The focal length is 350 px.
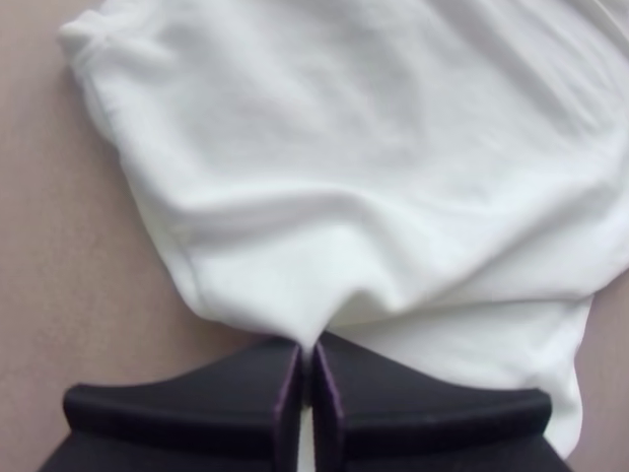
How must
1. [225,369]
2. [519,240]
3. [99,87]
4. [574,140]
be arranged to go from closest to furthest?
[225,369], [99,87], [519,240], [574,140]

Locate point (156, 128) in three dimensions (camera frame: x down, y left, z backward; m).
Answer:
(-0.041, 0.059, -0.117)

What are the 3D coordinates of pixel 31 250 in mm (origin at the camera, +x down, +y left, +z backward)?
(5, 118, -112)

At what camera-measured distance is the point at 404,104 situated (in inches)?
5.72

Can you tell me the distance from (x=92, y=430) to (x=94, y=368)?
0.10 metres

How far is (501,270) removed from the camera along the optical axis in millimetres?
143

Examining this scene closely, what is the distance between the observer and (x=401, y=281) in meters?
0.12

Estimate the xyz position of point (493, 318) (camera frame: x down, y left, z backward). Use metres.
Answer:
(0.038, -0.085, -0.148)

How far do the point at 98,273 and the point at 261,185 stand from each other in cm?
7.4

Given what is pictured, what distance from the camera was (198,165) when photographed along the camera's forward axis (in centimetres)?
12.1

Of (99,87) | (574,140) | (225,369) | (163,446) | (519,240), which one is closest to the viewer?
(163,446)

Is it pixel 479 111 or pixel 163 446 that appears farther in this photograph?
pixel 479 111

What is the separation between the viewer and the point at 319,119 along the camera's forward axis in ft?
0.44

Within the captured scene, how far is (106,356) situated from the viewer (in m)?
0.12

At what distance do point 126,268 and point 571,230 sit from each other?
0.729ft

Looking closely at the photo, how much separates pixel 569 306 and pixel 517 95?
12.3 centimetres

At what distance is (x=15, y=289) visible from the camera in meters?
0.11

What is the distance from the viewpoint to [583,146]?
17.6cm

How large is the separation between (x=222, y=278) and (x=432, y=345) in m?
0.09

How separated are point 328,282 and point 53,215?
11.4cm

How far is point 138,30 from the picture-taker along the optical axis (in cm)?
11.6

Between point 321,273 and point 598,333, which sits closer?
point 321,273

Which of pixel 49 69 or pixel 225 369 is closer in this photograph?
pixel 225 369
